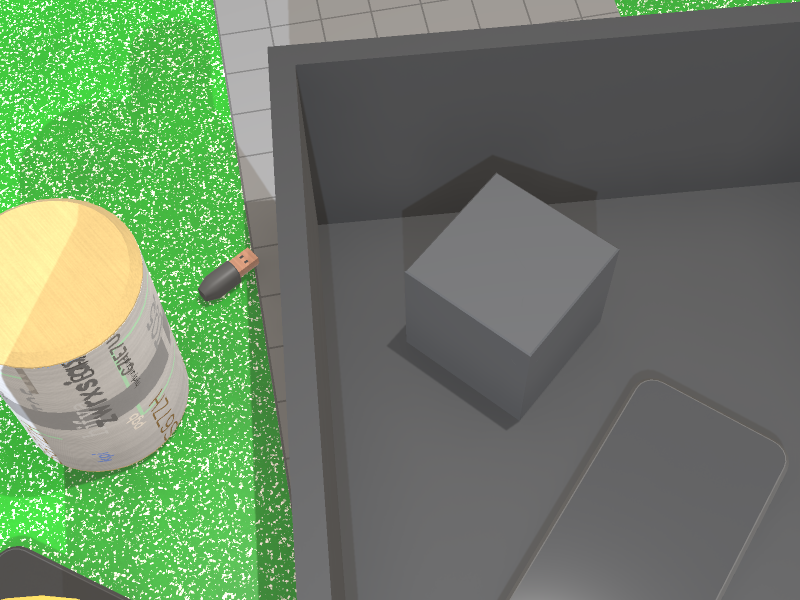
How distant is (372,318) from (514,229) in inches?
3.51

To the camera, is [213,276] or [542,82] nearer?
[542,82]

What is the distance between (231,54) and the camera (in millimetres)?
638

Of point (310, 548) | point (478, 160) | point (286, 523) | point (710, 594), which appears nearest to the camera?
point (310, 548)

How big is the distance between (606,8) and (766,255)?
172 millimetres

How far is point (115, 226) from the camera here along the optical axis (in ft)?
1.489

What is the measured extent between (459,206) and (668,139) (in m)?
0.103

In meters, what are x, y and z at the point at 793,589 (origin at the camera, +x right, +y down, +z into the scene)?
(0.161, 0.118, 0.487)

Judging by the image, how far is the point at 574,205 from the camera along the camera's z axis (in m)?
0.582

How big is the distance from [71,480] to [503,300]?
205mm

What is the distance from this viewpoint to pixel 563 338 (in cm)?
50.3

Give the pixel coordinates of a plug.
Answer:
(227, 275)

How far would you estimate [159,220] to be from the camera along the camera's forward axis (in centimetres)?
58.7

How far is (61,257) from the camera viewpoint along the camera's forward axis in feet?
1.468

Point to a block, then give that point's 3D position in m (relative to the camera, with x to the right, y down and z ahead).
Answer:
(507, 294), at (0.044, -0.002, 0.484)

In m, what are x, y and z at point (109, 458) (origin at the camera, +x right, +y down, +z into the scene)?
(-0.124, 0.068, 0.507)

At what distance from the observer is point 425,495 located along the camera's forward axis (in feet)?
1.672

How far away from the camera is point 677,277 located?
56.1 cm

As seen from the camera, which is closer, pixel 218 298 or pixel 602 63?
pixel 602 63
